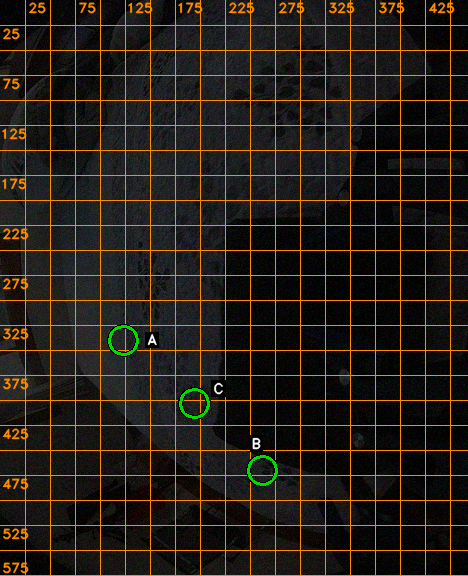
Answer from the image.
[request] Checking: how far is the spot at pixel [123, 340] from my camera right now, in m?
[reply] 0.620
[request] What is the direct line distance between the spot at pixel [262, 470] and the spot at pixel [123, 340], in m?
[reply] 0.550
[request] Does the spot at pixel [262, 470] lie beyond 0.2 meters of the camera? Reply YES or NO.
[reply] YES.
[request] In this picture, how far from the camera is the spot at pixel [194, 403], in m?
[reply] 0.432
